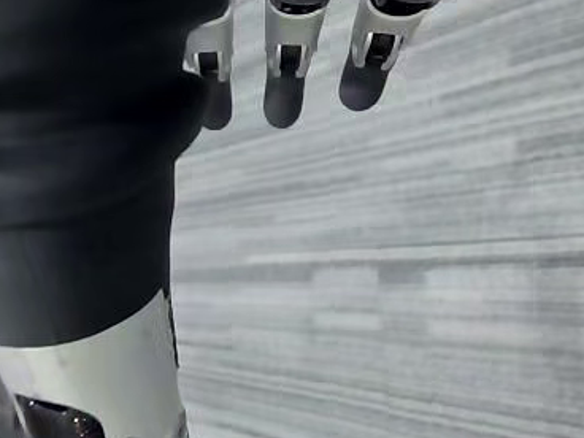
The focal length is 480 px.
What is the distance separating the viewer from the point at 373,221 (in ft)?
2.197

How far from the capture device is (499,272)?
0.577 m

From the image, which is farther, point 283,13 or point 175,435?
point 283,13

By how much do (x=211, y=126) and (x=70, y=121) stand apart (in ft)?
0.323

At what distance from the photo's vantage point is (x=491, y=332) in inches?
22.73

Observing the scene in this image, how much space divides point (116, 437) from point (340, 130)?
25.98 inches

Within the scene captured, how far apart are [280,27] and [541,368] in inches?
20.88

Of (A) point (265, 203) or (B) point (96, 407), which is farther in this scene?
(A) point (265, 203)

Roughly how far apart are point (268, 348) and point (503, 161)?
16.44 inches

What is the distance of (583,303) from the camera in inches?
20.96

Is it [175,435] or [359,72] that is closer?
[175,435]

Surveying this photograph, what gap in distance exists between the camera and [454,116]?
0.617 meters

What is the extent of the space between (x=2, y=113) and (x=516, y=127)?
60.6 centimetres

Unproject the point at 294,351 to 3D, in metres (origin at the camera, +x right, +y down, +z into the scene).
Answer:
(0.003, 0.198, 0.730)

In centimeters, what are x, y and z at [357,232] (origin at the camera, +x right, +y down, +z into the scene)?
(8.9, 1.8, 68.2)

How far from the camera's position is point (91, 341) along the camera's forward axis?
66mm

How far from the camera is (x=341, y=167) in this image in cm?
70.2

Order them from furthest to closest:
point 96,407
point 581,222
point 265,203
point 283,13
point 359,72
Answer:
point 265,203 → point 581,222 → point 359,72 → point 283,13 → point 96,407

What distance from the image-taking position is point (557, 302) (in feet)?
1.789

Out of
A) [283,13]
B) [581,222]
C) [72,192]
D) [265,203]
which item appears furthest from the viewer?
[265,203]

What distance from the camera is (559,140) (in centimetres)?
55.5

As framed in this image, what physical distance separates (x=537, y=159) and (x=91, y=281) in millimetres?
586

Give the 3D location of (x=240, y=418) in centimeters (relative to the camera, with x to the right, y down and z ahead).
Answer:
(-8.4, 32.5, 78.1)
